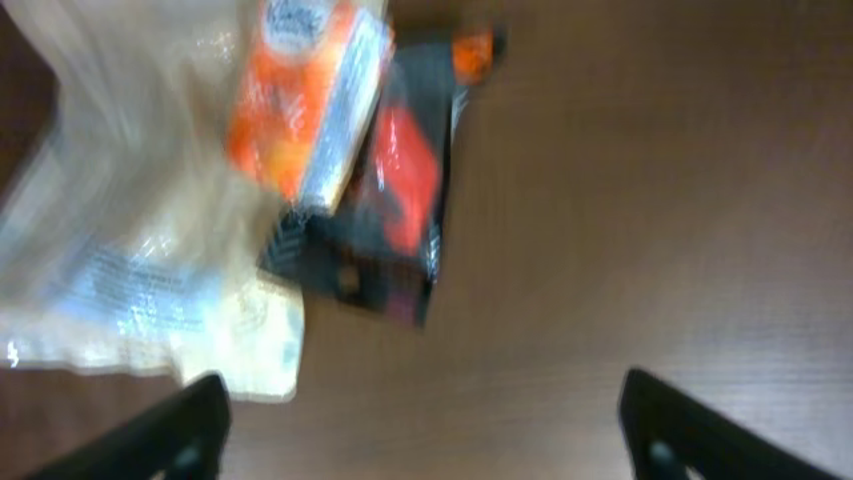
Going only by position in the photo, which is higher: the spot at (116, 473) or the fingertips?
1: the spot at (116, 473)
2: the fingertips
2
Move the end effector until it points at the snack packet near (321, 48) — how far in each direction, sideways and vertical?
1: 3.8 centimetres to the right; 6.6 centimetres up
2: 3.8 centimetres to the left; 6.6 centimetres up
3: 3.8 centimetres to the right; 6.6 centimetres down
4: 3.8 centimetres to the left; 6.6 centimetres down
2
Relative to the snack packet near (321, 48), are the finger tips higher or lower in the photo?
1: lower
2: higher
1
